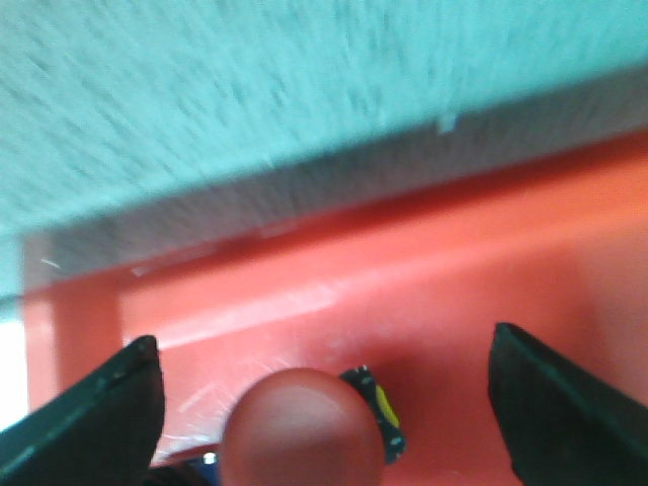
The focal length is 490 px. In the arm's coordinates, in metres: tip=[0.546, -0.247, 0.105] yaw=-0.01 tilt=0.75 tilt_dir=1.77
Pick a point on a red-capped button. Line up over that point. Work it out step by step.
Red-capped button: at (294, 425)
Spot straight below the gripper: (330, 367)
Gap right in the image ≈ -0.006 m
Gap up in the image ≈ -0.012 m
Image right, in the arm's axes = (cos(yaw), sin(yaw)) = (cos(-0.01), sin(-0.01)) = (1.000, -0.010)
Image up, in the arm's axes = (-sin(yaw), cos(yaw)) = (0.010, 1.000)
Move = gap right × image right + gap up × image up = -0.006 × (1.000, -0.010) + (-0.012) × (0.010, 1.000) = (-0.006, -0.012) m
New position = tip + move = (0.546, -0.247) + (-0.006, -0.012) = (0.540, -0.259) m
Length of the move = √((-0.006)² + (-0.012)²) = 0.013 m
Already lined up (within 0.02 m)? 0.013 < 0.02, so yes
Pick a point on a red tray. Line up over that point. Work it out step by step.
Red tray: at (457, 284)
Spot straight below the gripper: (330, 367)
Gap right in the image ≈ 0.036 m
Gap up in the image ≈ 0.033 m
Image right, in the arm's axes = (cos(yaw), sin(yaw)) = (cos(-0.01), sin(-0.01)) = (1.000, -0.010)
Image up, in the arm's axes = (-sin(yaw), cos(yaw)) = (0.010, 1.000)
Move = gap right × image right + gap up × image up = 0.036 × (1.000, -0.010) + 0.033 × (0.010, 1.000) = (0.036, 0.033) m
New position = tip + move = (0.546, -0.247) + (0.036, 0.033) = (0.582, -0.214) m
Length of the move = √(0.036² + 0.033²) = 0.049 m
Already lined up (within 0.02 m)? 0.049 ≥ 0.02, so no
